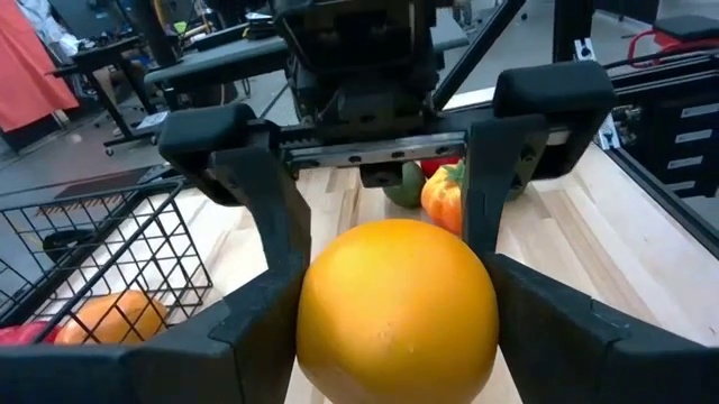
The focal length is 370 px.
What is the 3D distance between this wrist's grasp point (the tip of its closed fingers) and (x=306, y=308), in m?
0.034

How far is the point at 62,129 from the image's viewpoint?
515.4 centimetres

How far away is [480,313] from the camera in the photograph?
8.1 cm

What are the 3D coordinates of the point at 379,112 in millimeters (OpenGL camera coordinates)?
(7, 40, -158)

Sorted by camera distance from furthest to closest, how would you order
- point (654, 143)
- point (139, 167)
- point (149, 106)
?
point (149, 106)
point (139, 167)
point (654, 143)

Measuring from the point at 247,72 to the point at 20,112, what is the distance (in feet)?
18.065

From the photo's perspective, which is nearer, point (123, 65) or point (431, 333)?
point (431, 333)

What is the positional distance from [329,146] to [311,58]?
40mm

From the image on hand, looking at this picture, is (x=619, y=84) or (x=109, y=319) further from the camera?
(x=619, y=84)

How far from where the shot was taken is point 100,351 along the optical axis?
3.5 centimetres

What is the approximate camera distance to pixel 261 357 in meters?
0.071

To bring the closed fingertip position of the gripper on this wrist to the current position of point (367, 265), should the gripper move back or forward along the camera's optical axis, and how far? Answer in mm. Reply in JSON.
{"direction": "back", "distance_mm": 27}

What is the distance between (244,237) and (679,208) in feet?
1.565

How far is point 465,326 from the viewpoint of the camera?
7.8 centimetres

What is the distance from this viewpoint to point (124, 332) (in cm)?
31.8

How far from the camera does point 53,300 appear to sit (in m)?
0.460

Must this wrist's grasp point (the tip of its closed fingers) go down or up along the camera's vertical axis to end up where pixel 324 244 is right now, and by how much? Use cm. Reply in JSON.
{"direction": "down", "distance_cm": 2.7}

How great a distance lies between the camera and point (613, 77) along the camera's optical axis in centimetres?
55.9

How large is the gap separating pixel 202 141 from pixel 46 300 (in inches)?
19.26

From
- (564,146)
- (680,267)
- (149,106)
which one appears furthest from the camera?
(149,106)

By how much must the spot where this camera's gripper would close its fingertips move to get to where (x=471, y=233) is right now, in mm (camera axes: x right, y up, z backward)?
(30, 8, -26)

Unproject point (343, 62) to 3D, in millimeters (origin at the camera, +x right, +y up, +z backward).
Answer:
(-8, 60, -152)

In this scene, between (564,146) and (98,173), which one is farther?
(98,173)

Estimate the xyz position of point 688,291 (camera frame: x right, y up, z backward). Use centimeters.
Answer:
(24.7, -6.6, -27.4)

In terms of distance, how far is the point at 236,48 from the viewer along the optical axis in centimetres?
91.1

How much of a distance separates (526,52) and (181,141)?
360.5 cm

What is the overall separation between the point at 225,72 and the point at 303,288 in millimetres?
937
